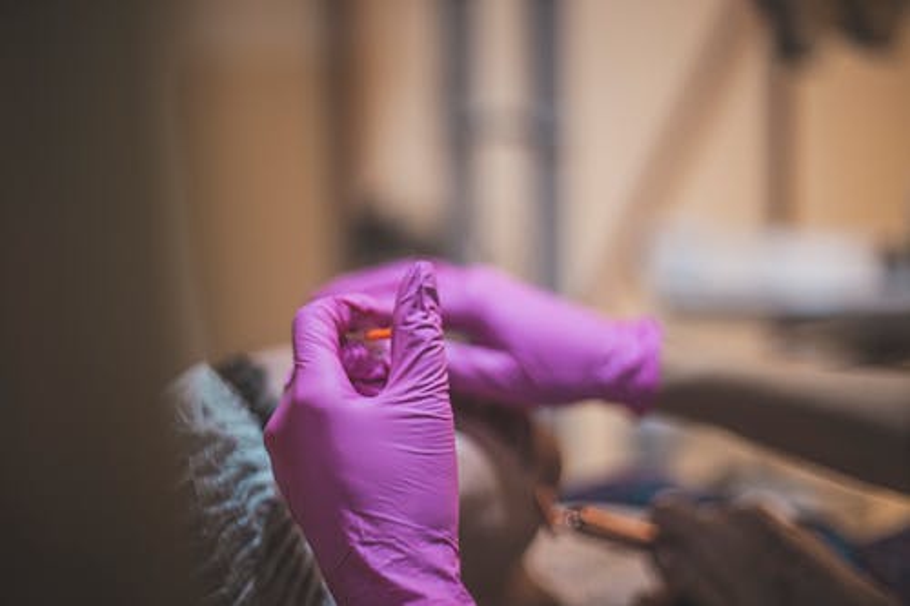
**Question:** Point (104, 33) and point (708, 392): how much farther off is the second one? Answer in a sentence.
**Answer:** Point (708, 392) is farther by 26.3 centimetres.

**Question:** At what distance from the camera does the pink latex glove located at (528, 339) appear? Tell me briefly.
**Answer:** About 66.5 centimetres.

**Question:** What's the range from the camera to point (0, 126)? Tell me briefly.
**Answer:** About 43.3 centimetres.

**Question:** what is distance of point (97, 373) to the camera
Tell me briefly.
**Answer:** 44.9 centimetres from the camera.

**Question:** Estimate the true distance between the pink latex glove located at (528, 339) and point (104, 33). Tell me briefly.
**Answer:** roughly 30.4 centimetres

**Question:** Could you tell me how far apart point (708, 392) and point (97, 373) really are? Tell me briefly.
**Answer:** Estimated: 38.2 centimetres.

